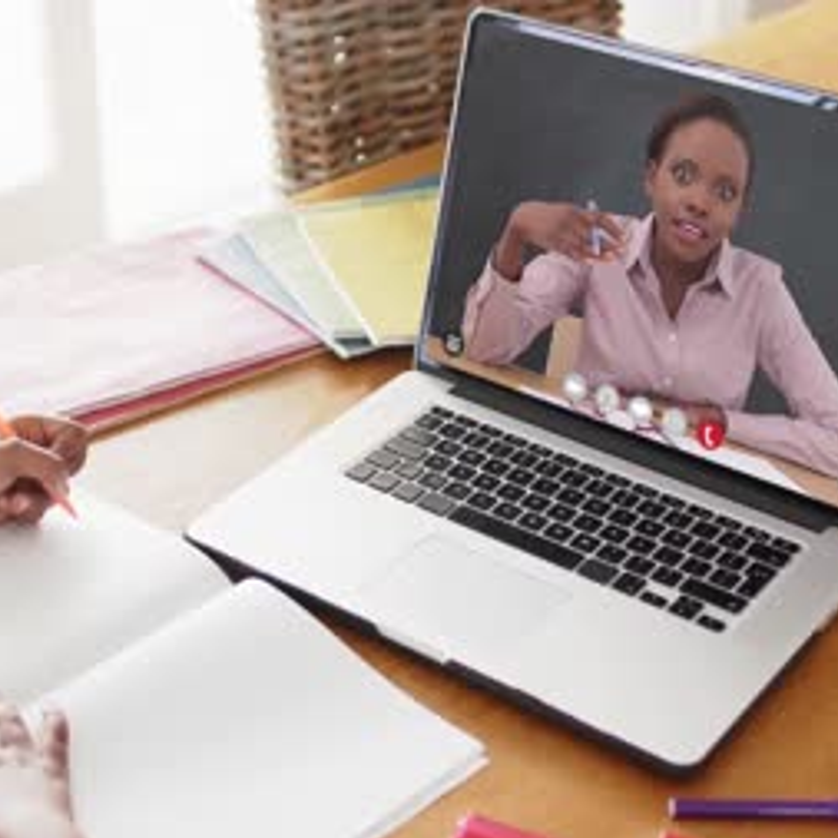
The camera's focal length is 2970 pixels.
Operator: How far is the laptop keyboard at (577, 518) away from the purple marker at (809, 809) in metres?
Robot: about 0.26 metres
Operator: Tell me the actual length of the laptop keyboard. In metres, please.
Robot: about 0.23 metres
